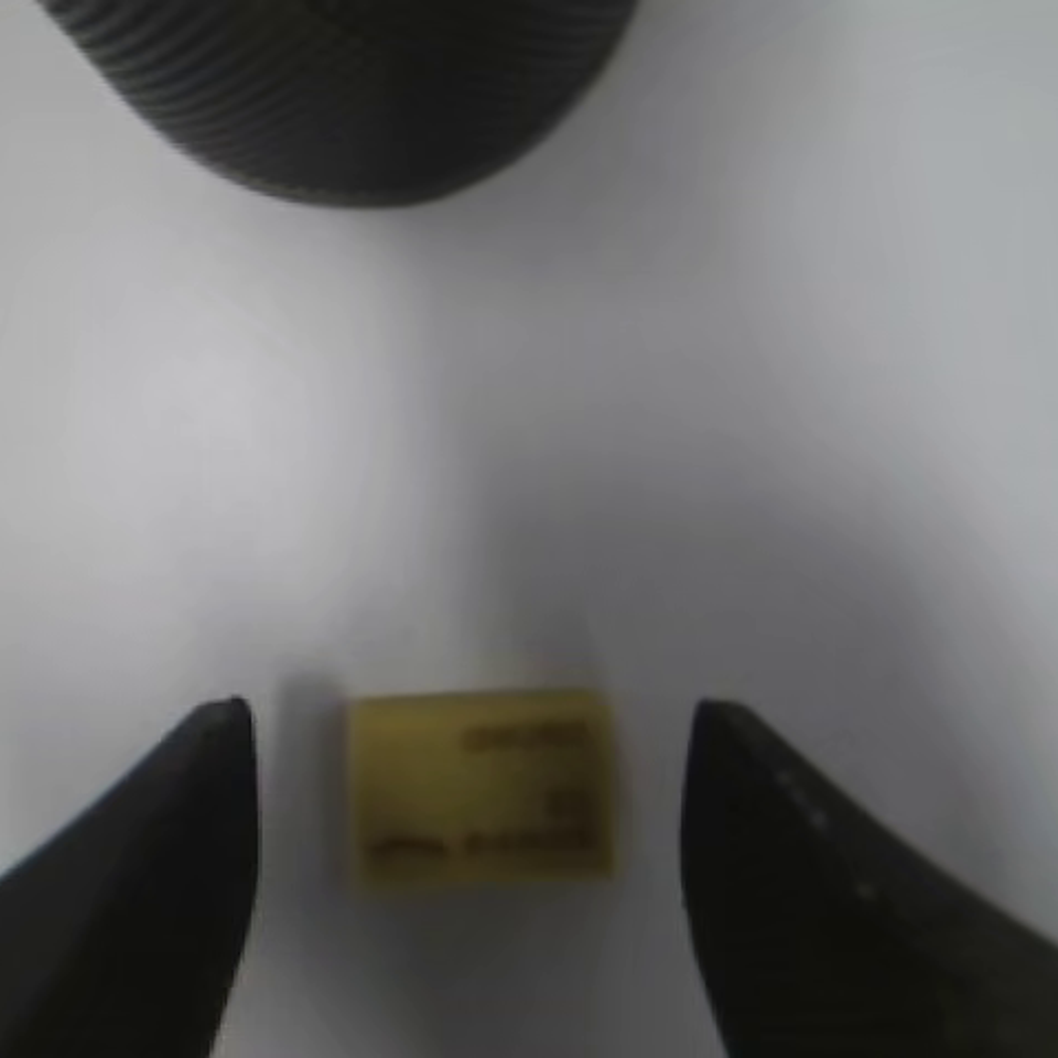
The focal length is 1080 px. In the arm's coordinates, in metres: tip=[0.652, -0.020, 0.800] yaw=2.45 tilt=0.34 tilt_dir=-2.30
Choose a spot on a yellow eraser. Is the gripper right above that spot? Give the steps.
Yellow eraser: at (474, 787)
Where the gripper would land: (462, 761)
Offset right in the image: about 0.002 m
Offset up in the image: about -0.004 m
Image right, in the arm's axes = (cos(yaw), sin(yaw)) = (cos(2.45), sin(2.45)) = (-0.770, 0.638)
Image up, in the arm's axes = (-sin(yaw), cos(yaw)) = (-0.638, -0.770)
Move = offset right * image right + offset up * image up = 0.002 * (-0.770, 0.638) + (-0.004) * (-0.638, -0.770) = (0.001, 0.004) m
Goal = tip + move = (0.652, -0.020) + (0.001, 0.004) = (0.653, -0.016) m
Length of the move = sqrt(0.001^2 + 0.004^2) = 0.004 m
Lined up (within 0.02 m)? 0.004 < 0.02, so yes
